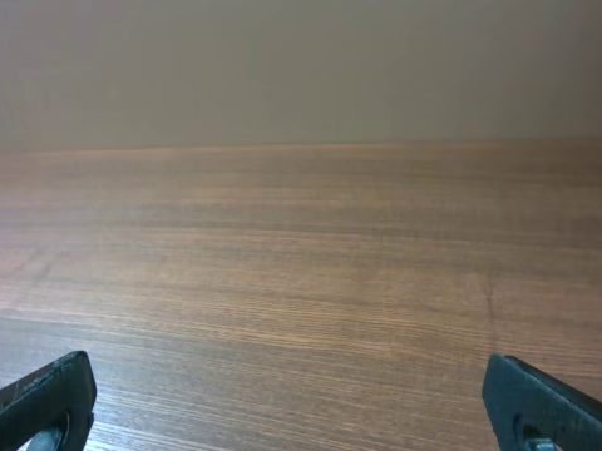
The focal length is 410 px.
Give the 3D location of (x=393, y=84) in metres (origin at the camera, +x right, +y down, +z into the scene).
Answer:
(0.125, -0.191, 0.549)

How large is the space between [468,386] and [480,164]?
1.065 feet

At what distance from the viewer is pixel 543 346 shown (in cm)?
28.9

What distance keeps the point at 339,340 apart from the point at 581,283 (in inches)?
8.10

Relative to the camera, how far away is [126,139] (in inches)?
27.03

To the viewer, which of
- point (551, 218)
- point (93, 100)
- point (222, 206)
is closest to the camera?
point (551, 218)

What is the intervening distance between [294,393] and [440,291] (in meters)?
0.151

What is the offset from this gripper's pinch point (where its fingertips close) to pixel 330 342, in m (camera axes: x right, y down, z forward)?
(0.023, 0.056, 0.218)

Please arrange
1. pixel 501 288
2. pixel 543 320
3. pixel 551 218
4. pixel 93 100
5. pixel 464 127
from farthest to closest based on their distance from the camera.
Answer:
pixel 93 100
pixel 464 127
pixel 551 218
pixel 501 288
pixel 543 320

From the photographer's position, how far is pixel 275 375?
29.4 cm

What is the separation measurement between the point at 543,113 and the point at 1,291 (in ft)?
2.211

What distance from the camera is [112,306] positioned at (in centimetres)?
37.5

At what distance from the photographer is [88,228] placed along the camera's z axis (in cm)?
49.4

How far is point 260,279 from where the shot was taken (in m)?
0.382

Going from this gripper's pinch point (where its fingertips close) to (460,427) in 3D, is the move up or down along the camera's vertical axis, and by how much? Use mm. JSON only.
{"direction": "down", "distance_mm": 90}

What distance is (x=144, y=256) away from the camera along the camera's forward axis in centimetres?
43.3

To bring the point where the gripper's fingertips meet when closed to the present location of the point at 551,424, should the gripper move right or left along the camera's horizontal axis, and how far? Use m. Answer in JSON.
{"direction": "right", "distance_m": 0.046}

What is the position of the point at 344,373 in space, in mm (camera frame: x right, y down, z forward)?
(31, 105, 289)

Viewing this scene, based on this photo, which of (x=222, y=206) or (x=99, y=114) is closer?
(x=222, y=206)

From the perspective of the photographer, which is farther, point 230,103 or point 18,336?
point 230,103

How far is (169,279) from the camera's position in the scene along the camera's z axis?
0.396m

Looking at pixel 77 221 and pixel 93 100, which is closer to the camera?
pixel 77 221

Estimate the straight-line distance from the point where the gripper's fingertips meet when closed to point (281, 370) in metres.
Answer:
0.215

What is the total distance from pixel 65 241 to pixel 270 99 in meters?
0.332

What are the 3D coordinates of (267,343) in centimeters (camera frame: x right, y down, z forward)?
(-2.6, 9.3, 31.9)

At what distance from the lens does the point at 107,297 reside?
1.266 ft

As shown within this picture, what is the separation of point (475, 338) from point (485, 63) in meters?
0.373
